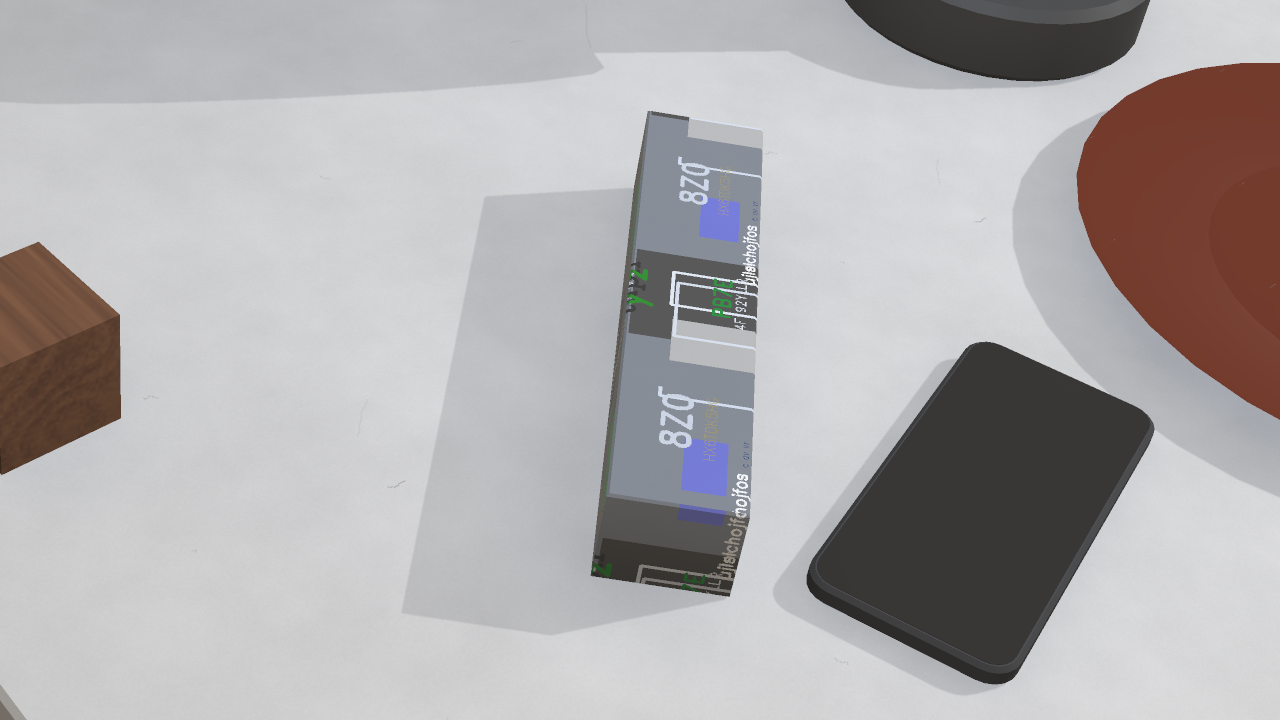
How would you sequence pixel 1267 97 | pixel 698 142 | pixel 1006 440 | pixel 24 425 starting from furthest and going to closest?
pixel 1267 97 > pixel 698 142 > pixel 1006 440 > pixel 24 425

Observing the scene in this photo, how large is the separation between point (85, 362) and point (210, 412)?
0.049 meters

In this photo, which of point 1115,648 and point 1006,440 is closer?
point 1115,648

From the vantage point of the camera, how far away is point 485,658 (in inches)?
24.66

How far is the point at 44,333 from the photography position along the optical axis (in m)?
0.639

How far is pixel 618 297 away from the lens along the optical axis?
29.94 inches

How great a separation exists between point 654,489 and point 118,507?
162mm

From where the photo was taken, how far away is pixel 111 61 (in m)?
0.822

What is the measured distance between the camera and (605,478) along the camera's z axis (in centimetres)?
65.8

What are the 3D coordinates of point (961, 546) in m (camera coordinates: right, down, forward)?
(0.101, 0.059, 0.679)

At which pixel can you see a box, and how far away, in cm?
[684,362], 68.4 cm

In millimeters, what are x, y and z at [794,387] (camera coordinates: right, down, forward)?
(53, 9, 738)

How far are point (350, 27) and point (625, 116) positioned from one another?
0.118 meters

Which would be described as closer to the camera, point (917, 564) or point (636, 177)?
point (917, 564)

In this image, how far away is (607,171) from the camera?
0.816 metres

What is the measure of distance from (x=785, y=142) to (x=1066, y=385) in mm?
165

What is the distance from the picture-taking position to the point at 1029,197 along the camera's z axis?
845mm

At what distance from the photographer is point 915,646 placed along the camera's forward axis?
0.652 m
